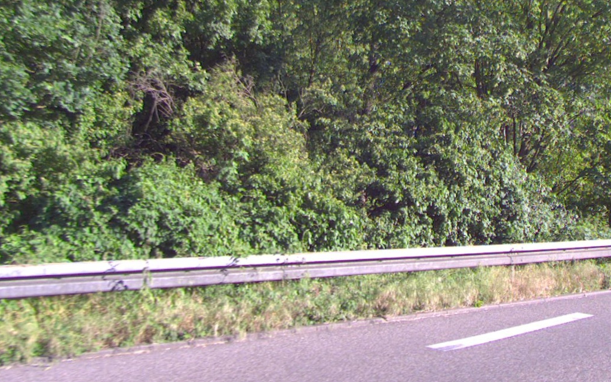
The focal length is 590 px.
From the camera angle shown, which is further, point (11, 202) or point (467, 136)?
point (467, 136)

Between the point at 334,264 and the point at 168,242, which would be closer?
the point at 334,264

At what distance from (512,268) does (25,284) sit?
269 inches

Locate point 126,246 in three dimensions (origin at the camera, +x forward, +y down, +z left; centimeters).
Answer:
(792, 70, 236)

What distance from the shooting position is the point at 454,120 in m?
12.7

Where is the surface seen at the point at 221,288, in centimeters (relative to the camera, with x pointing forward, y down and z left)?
(736, 116, 103)

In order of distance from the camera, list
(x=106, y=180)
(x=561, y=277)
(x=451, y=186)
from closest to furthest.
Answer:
(x=106, y=180), (x=561, y=277), (x=451, y=186)

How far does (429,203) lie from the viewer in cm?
1156

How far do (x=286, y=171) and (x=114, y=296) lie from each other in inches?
149

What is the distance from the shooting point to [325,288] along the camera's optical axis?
926cm

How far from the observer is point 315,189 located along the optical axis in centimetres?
1017

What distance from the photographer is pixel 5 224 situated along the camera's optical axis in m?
8.60

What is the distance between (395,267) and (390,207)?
308 centimetres

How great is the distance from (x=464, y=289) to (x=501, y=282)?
37.3 inches

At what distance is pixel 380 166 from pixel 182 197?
5.49 m

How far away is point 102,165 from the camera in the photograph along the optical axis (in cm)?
899

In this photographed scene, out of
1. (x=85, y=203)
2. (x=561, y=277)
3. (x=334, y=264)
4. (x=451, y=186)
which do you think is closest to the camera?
(x=334, y=264)

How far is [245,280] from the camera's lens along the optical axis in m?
6.89

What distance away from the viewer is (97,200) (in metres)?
8.27

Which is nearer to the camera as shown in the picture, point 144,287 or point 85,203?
point 144,287

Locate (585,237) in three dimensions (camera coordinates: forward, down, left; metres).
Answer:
(10.14, 0.79, -4.90)

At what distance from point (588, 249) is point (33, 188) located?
30.1 feet

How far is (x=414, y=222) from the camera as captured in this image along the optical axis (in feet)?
35.9
